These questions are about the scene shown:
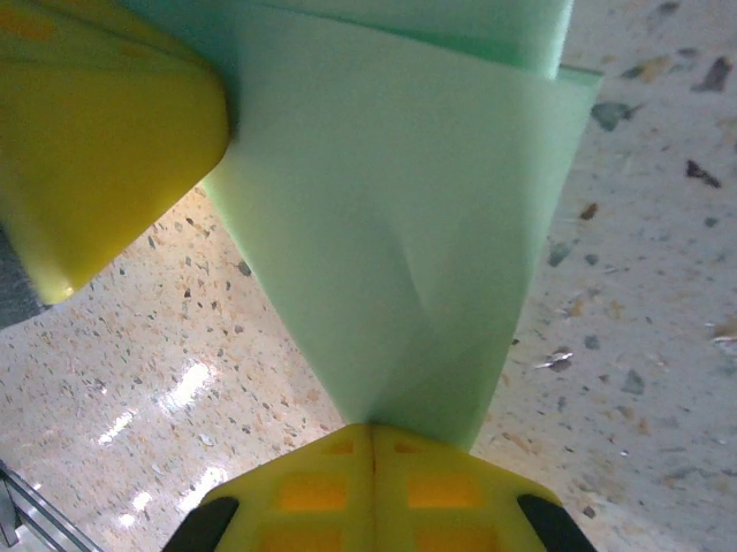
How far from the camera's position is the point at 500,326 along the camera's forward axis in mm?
68

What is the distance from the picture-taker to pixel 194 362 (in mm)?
118

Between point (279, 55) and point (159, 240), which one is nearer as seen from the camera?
point (279, 55)

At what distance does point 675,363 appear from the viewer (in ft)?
0.192

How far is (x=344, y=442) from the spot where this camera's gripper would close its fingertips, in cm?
1.4

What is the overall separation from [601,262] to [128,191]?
6.6 cm

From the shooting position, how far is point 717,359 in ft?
0.183

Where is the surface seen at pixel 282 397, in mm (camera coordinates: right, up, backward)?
(-20, -27, -104)

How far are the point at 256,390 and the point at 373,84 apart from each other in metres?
0.076

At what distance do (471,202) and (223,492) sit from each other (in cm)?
5.5

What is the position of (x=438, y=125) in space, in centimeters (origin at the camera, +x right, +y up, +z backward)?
(0.9, 2.1, -6.0)

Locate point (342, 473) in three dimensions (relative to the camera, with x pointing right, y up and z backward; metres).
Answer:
(-0.004, -0.030, -0.071)

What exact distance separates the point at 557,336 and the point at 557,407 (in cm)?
1.2

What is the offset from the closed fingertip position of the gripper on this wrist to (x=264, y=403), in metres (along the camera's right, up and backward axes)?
(-0.027, 0.005, -0.015)

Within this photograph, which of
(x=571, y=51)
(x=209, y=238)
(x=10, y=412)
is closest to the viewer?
(x=571, y=51)

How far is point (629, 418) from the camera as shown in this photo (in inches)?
2.53

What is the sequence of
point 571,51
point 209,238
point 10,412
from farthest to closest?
point 10,412
point 209,238
point 571,51

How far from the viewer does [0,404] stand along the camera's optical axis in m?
0.223

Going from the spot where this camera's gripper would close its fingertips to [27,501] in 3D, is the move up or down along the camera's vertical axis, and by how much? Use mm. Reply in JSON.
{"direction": "down", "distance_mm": 97}

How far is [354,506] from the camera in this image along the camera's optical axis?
0.200 ft

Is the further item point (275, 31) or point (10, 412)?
point (10, 412)

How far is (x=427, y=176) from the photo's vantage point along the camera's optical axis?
0.208 ft

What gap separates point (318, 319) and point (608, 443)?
52mm

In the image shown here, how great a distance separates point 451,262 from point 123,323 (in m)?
0.106

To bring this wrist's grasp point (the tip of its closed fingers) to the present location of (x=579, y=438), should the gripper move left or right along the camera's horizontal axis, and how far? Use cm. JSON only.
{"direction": "right", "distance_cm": 3.1}

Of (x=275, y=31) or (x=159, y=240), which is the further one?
(x=159, y=240)

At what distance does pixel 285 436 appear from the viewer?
0.356 ft
